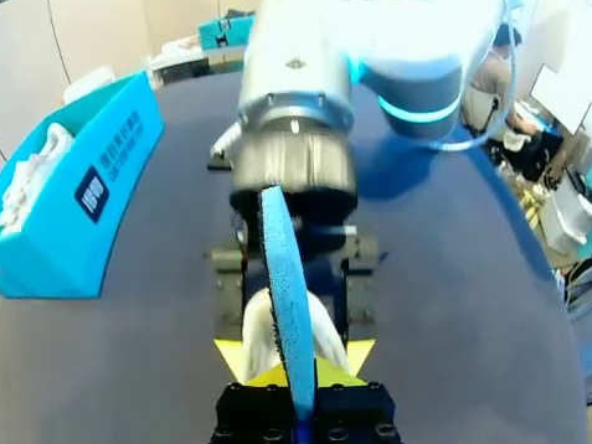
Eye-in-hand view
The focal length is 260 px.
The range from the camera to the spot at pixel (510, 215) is 13 in.
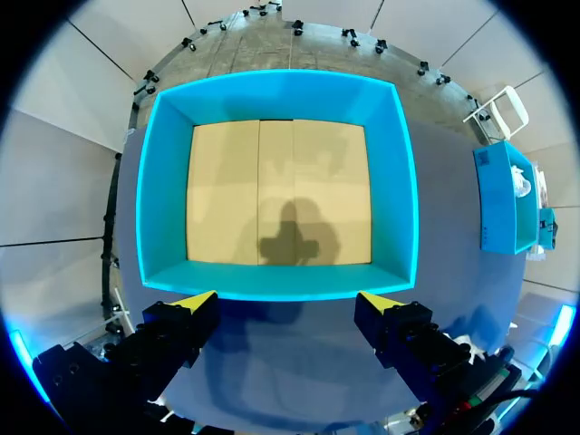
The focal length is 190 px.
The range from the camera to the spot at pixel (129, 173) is 13 in.
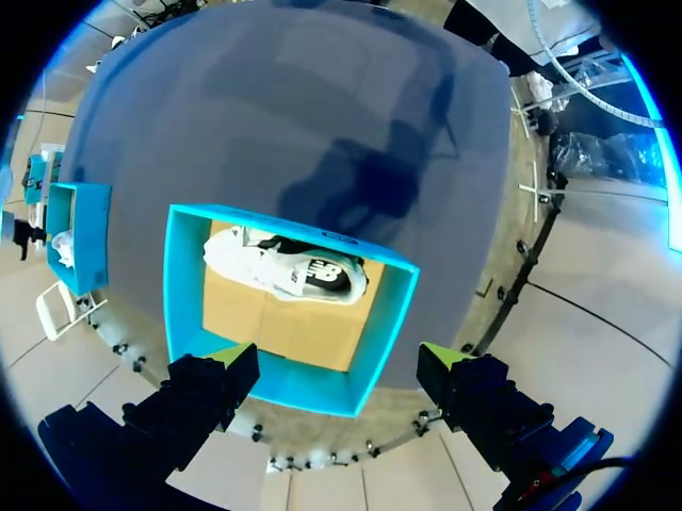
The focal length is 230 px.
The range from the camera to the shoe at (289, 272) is 13 in.
